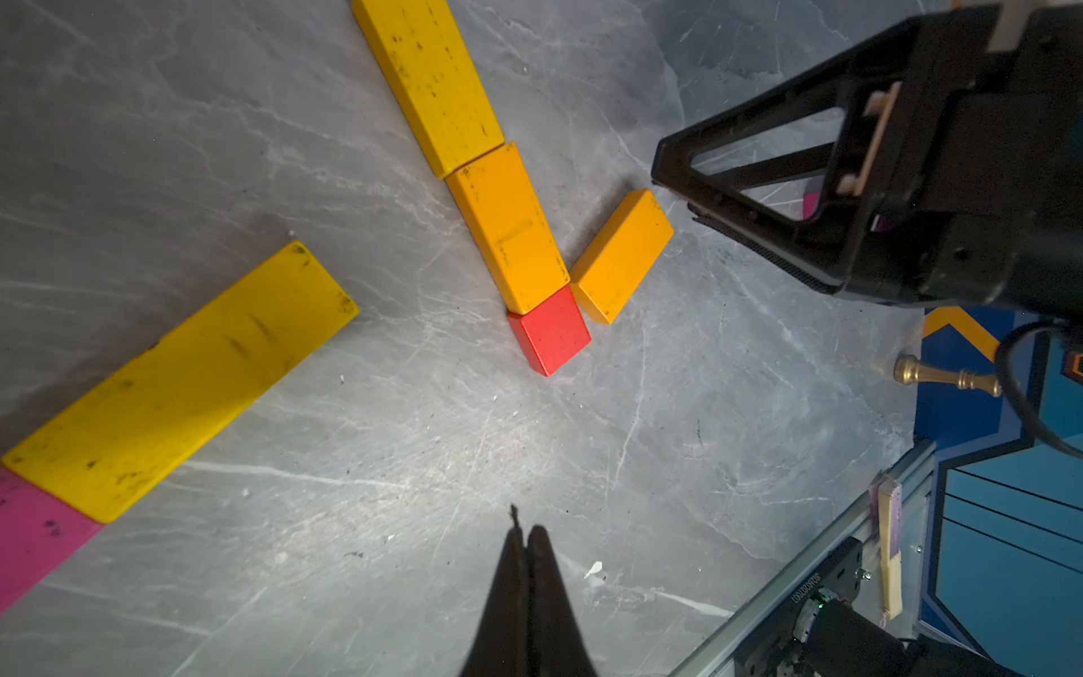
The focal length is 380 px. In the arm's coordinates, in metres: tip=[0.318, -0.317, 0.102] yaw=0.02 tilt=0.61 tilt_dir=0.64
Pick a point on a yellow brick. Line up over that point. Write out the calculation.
Yellow brick: at (615, 264)
Going straight down, the gripper lands at: (436, 431)
Gap right in the picture ≈ 0.086 m
Gap up in the picture ≈ 0.069 m
Picture right, in the arm's axes = (cos(yaw), sin(yaw)) = (cos(0.02), sin(0.02)) = (1.000, 0.020)
Picture up, in the arm's axes = (-sin(yaw), cos(yaw)) = (-0.020, 1.000)
Move = gap right * picture right + gap up * picture up = 0.086 * (1.000, 0.020) + 0.069 * (-0.020, 1.000) = (0.085, 0.071) m
Goal = tip + move = (0.318, -0.317) + (0.085, 0.071) = (0.403, -0.246) m
Distance to move = sqrt(0.085^2 + 0.071^2) = 0.111 m
Already lined up (within 0.02 m)? 0.111 >= 0.02, so no
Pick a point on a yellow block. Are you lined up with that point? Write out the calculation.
Yellow block: at (130, 431)
Going straight down, the gripper lands at: (436, 431)
Gap right in the picture ≈ -0.092 m
Gap up in the picture ≈ 0.023 m
Picture right, in the arm's axes = (cos(yaw), sin(yaw)) = (cos(0.02), sin(0.02)) = (1.000, 0.020)
Picture up, in the arm's axes = (-sin(yaw), cos(yaw)) = (-0.020, 1.000)
Move = gap right * picture right + gap up * picture up = -0.092 * (1.000, 0.020) + 0.023 * (-0.020, 1.000) = (-0.092, 0.021) m
Goal = tip + move = (0.318, -0.317) + (-0.092, 0.021) = (0.226, -0.296) m
Distance to move = sqrt((-0.092)^2 + 0.021^2) = 0.094 m
Lined up (within 0.02 m)? 0.094 >= 0.02, so no
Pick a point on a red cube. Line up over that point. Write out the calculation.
Red cube: at (550, 330)
Going straight down, the gripper lands at: (436, 431)
Gap right in the picture ≈ 0.050 m
Gap up in the picture ≈ 0.041 m
Picture right, in the arm's axes = (cos(yaw), sin(yaw)) = (cos(0.02), sin(0.02)) = (1.000, 0.020)
Picture up, in the arm's axes = (-sin(yaw), cos(yaw)) = (-0.020, 1.000)
Move = gap right * picture right + gap up * picture up = 0.050 * (1.000, 0.020) + 0.041 * (-0.020, 1.000) = (0.049, 0.042) m
Goal = tip + move = (0.318, -0.317) + (0.049, 0.042) = (0.367, -0.275) m
Distance to move = sqrt(0.049^2 + 0.042^2) = 0.065 m
Already lined up (within 0.02 m)? 0.065 >= 0.02, so no
